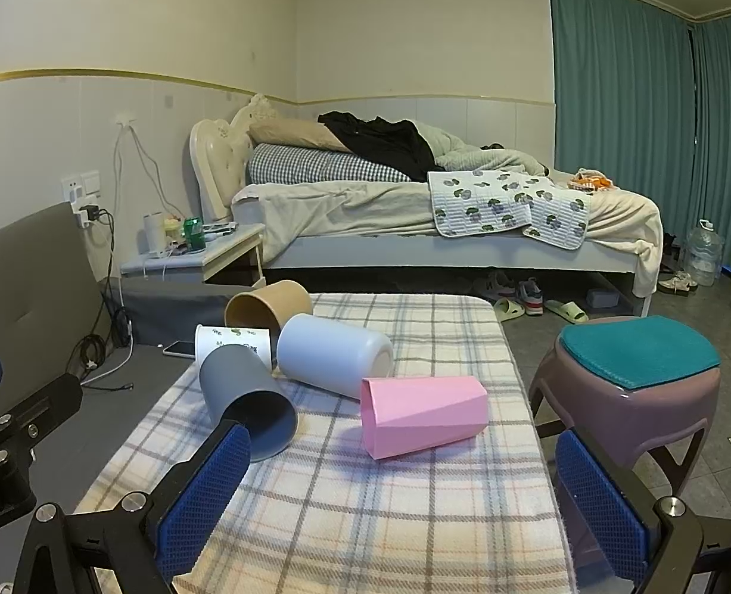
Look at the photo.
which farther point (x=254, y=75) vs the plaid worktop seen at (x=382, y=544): point (x=254, y=75)
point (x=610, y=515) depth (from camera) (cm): 6.1
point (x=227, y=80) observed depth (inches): 65.7
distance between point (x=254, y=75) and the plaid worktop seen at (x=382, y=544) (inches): 96.8
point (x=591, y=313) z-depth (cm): 154.7
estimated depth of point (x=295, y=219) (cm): 153.5
